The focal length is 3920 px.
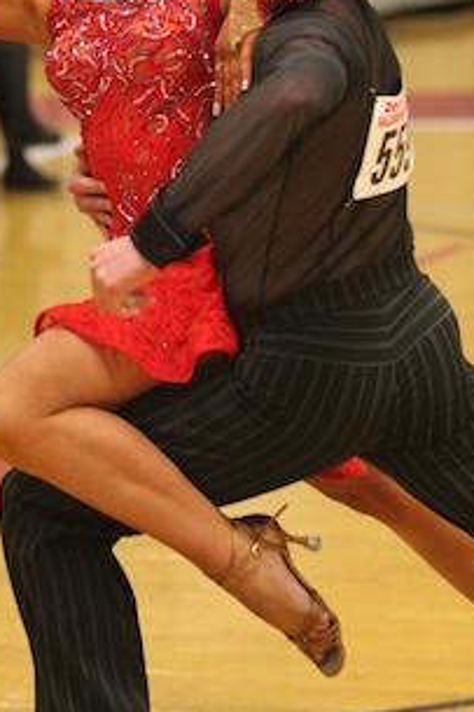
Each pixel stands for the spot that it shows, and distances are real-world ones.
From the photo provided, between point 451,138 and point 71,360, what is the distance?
12.3m

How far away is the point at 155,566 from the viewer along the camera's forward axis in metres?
7.93

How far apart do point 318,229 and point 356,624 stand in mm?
1974

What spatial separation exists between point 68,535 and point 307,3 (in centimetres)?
83

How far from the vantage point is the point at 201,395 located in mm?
5367

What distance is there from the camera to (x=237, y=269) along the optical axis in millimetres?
5383

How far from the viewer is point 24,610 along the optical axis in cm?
551

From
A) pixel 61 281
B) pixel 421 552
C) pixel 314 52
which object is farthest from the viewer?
pixel 61 281

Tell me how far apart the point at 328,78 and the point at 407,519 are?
1121 mm

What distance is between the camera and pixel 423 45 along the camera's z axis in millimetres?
23948

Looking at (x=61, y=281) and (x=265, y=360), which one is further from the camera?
(x=61, y=281)

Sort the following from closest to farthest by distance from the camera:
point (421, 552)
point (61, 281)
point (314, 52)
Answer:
point (314, 52), point (421, 552), point (61, 281)

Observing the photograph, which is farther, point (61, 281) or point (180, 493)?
point (61, 281)

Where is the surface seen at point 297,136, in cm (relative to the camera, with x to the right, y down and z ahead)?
(8, -28, 502)

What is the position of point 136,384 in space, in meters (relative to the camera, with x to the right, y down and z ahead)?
(-0.14, 0.04, 5.37)

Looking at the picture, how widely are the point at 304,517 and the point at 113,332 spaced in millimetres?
3247

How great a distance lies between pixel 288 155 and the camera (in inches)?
205

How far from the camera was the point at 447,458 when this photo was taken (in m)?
5.54

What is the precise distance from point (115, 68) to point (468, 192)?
976 centimetres

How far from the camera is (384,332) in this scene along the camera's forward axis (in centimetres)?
538

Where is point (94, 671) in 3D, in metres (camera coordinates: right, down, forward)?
(-0.20, 0.44, 5.46)

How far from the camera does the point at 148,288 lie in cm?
533
